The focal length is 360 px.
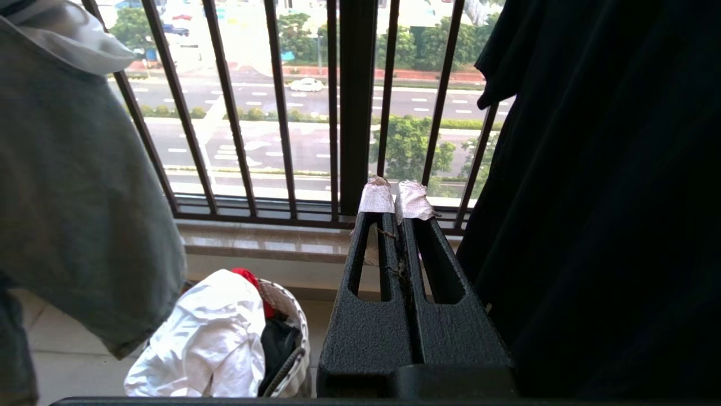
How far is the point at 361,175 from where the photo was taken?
113.2 centimetres

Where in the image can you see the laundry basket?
[293,327]
